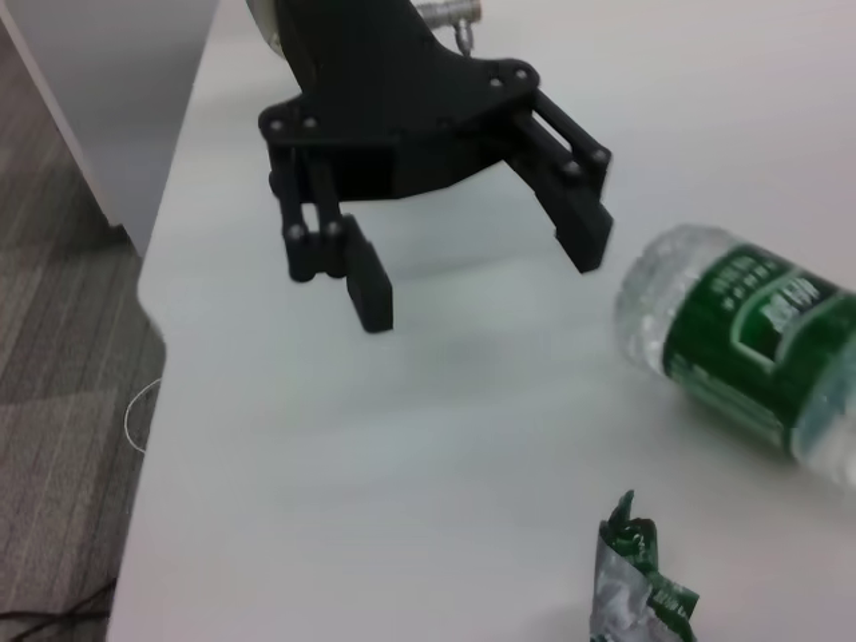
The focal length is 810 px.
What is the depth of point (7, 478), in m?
1.355
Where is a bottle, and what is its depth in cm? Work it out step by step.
Pixel: (753, 333)
Edges: (723, 411), (806, 272)
Size in pixels = √((806 − 723)² + (411 − 272)²) = 162 px
Actual size ≈ 5.5 cm
Depth = focal length × actual size / size in pixels = 810 × 5.5 / 162 = 27.5 cm
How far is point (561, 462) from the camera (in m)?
0.311
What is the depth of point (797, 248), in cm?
37.5
